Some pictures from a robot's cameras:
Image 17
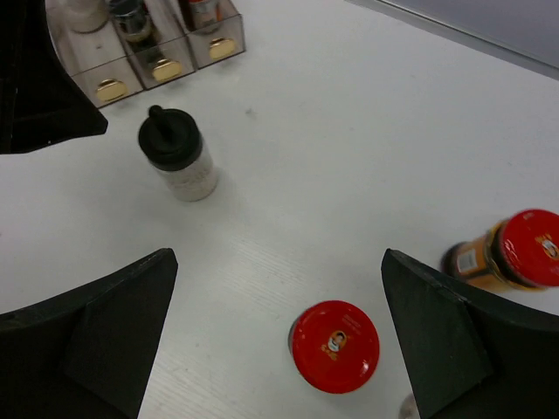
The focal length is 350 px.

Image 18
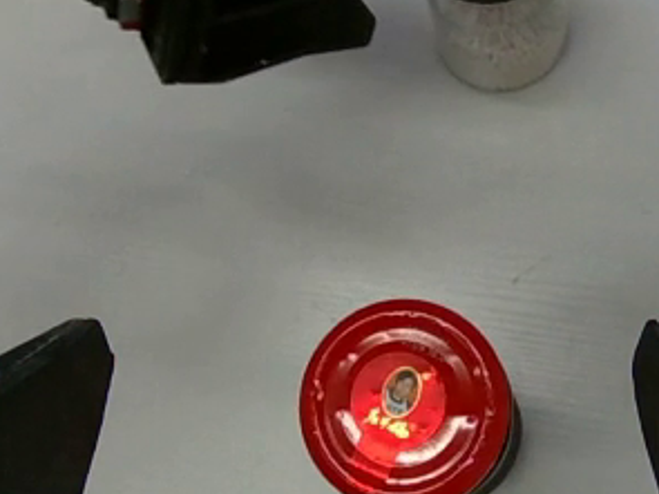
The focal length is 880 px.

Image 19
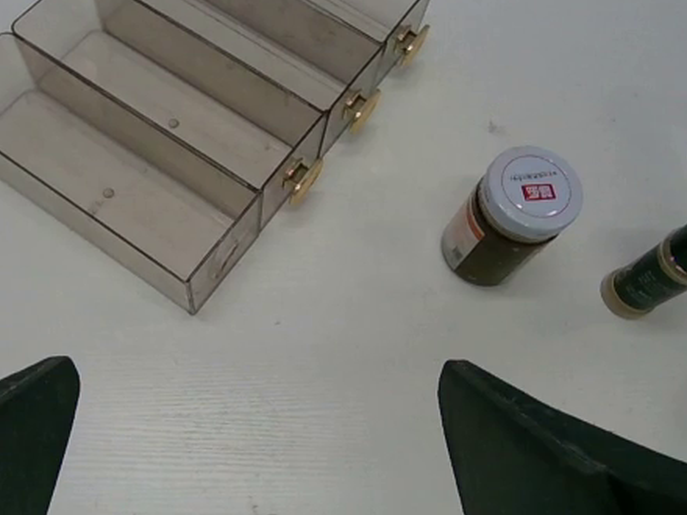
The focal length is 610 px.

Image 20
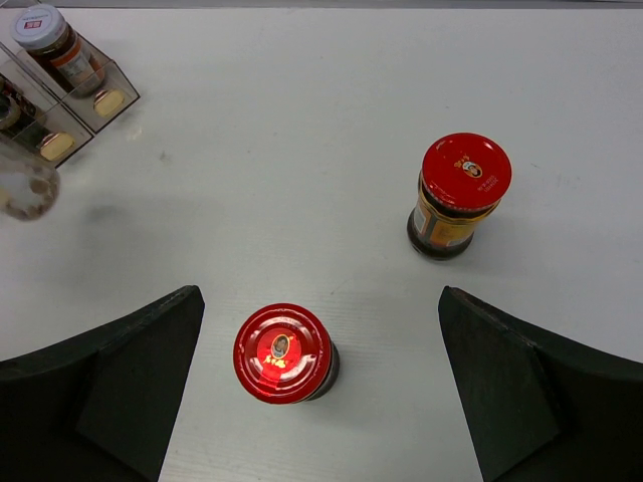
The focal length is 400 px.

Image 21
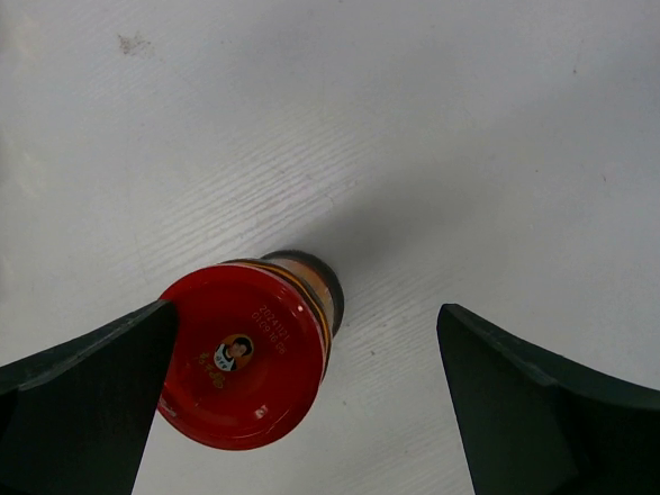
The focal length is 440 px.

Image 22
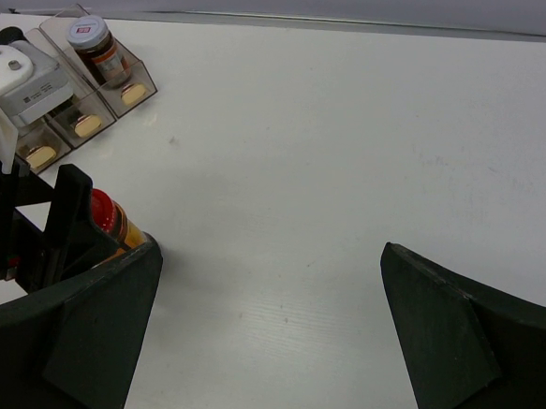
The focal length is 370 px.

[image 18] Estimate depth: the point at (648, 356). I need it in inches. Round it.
Seen from the camera, the point at (648, 356) lies at a depth of 6 inches.
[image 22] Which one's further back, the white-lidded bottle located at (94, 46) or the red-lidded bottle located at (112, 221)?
In terms of distance to the camera, between the white-lidded bottle located at (94, 46) and the red-lidded bottle located at (112, 221) the larger belongs to the white-lidded bottle.
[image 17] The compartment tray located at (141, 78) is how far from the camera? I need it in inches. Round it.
The compartment tray located at (141, 78) sits 18 inches from the camera.
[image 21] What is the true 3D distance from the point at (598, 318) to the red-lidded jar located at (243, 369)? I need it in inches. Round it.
The Euclidean distance from the point at (598, 318) to the red-lidded jar located at (243, 369) measures 10 inches.
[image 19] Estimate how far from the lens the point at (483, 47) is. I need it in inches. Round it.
The camera sees the point at (483, 47) at a depth of 22 inches.
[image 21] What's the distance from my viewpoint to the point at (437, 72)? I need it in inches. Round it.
From where the picture was taken, the point at (437, 72) is about 11 inches away.
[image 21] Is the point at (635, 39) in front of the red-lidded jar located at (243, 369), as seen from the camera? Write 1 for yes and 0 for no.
0
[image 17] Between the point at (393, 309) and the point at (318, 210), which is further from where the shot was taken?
Between the point at (318, 210) and the point at (393, 309), the one lying at greater depth is the point at (318, 210).
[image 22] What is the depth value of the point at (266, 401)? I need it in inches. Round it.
The depth of the point at (266, 401) is 15 inches.
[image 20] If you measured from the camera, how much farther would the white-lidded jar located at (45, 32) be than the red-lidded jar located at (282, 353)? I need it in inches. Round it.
The difference in camera distance, the white-lidded jar located at (45, 32) minus the red-lidded jar located at (282, 353), is 8 inches.
